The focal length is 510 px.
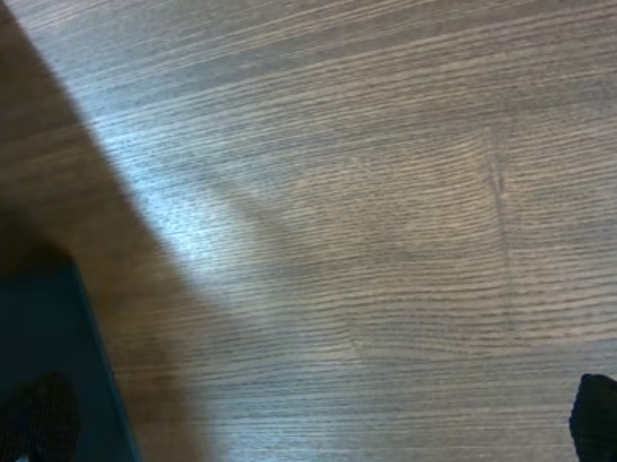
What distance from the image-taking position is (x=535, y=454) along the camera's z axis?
0.235 metres

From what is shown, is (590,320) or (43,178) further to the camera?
(43,178)

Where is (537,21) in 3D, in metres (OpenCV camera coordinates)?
(0.099, -0.091, 0.214)

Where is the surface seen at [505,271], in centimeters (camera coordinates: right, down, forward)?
(9.0, 1.8, 22.9)

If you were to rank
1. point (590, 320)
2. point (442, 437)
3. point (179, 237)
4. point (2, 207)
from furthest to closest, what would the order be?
point (2, 207) → point (179, 237) → point (442, 437) → point (590, 320)

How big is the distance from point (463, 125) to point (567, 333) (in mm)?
104

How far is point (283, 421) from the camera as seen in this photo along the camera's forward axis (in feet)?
0.878

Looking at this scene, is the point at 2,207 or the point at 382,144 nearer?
the point at 382,144

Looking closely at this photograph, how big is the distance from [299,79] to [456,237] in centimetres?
10.6

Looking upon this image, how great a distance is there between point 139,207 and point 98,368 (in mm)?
92

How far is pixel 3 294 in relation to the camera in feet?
0.796

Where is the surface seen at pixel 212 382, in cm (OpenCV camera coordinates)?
(-5.1, 8.0, 27.6)

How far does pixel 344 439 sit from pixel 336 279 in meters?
0.081

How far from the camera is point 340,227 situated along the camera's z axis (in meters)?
0.248

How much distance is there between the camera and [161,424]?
288 mm

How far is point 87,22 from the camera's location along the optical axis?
0.273 metres

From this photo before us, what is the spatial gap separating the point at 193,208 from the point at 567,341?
19.0 cm

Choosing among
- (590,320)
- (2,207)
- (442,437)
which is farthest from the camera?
(2,207)

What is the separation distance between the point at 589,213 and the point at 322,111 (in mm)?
128

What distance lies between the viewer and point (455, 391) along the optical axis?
0.793 feet

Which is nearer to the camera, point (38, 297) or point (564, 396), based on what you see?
point (564, 396)

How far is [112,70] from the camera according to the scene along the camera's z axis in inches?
10.71

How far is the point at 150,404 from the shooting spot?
0.946 ft
